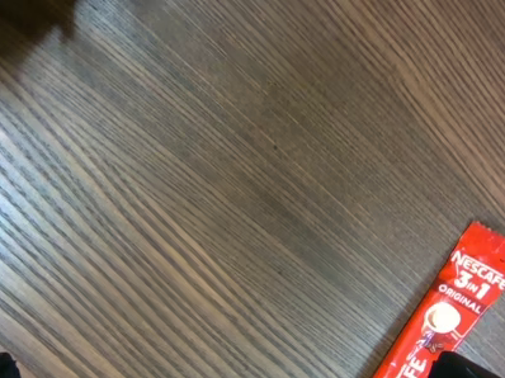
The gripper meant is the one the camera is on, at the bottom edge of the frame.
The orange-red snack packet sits 0.18 m from the gripper's fingertips.
